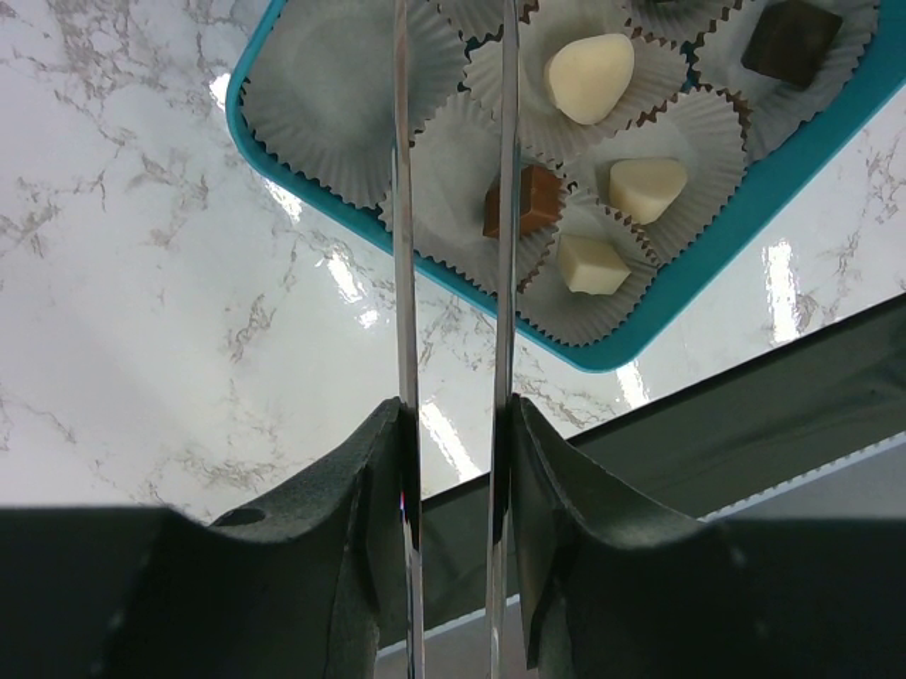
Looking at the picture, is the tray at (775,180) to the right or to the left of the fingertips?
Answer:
right
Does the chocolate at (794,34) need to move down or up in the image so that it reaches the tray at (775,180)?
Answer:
down
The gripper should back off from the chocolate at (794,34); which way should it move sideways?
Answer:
left
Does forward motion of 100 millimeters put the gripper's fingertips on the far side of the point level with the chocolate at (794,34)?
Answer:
No
